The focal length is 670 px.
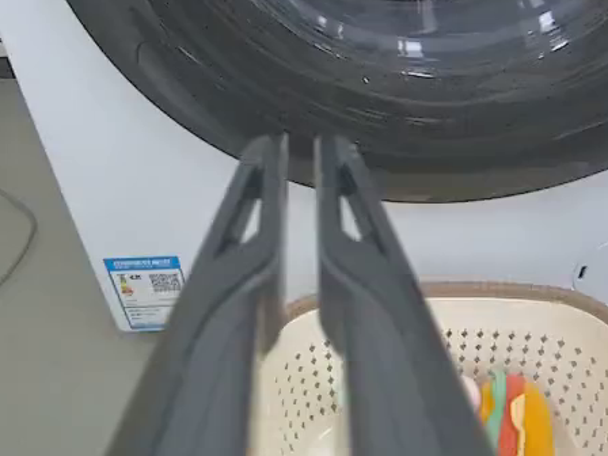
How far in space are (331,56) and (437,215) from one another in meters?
0.18

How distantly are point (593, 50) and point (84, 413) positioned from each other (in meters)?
0.56

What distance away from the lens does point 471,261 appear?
1.967 feet

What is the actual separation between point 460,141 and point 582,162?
86 mm

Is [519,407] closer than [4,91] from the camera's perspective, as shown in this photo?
Yes

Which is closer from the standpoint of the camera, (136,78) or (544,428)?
(136,78)

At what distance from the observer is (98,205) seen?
1.833 ft

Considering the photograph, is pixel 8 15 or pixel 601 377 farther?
pixel 601 377

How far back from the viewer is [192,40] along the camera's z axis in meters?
0.41

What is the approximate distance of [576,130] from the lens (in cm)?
44.9

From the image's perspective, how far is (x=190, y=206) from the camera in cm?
55.4

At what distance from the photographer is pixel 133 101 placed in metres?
0.48

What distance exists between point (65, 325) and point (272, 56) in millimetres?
450

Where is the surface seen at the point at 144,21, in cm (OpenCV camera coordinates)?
(-10.0, -12.8, 39.8)

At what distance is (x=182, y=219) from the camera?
565mm

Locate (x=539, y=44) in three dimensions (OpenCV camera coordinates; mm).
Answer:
(162, -126, 442)

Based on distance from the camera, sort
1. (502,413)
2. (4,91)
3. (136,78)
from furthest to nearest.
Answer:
(4,91), (502,413), (136,78)

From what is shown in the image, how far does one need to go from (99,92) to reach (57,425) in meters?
0.36

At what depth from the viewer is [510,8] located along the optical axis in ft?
1.46

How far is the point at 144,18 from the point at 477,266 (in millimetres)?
366

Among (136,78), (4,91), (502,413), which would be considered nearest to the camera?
(136,78)

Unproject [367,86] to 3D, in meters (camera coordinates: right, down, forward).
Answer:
(0.043, -0.099, 0.455)

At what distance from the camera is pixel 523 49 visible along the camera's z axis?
44.6cm
